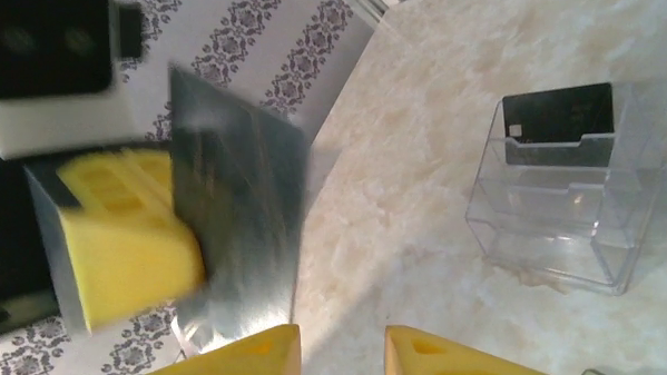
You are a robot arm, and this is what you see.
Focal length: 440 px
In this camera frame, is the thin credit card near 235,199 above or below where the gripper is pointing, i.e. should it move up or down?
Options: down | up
up
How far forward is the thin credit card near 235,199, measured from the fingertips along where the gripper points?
21 millimetres
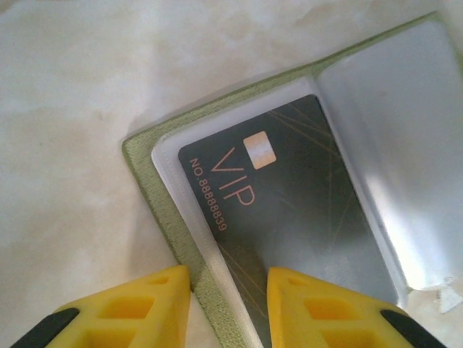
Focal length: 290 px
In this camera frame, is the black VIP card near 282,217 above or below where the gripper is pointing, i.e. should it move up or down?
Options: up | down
up
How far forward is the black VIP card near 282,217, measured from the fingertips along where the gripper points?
12 millimetres
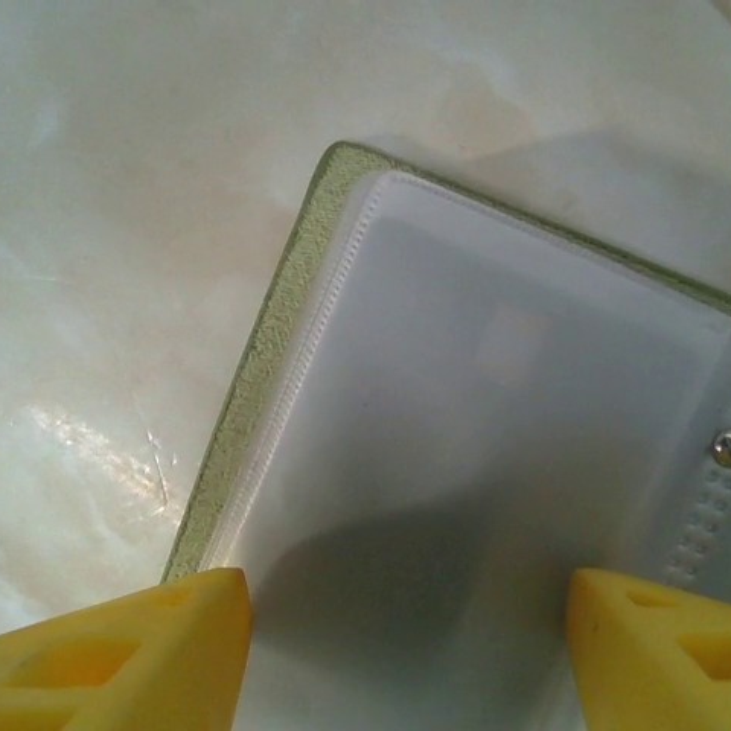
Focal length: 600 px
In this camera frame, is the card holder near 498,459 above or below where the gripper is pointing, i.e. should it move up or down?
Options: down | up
up
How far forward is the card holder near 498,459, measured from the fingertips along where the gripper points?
14 millimetres
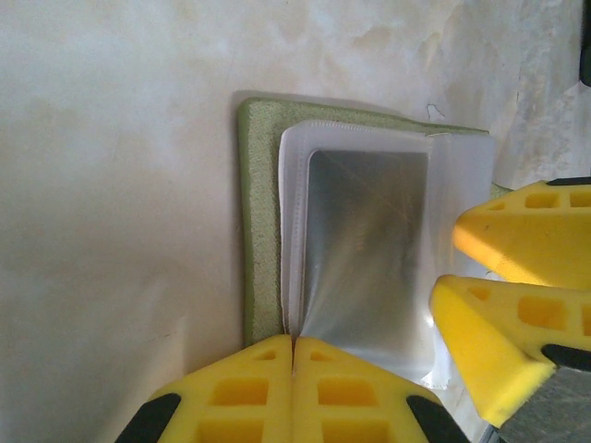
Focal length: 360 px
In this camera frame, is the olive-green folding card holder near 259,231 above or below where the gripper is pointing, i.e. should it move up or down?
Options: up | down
up
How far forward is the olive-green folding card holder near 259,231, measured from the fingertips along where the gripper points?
7 millimetres
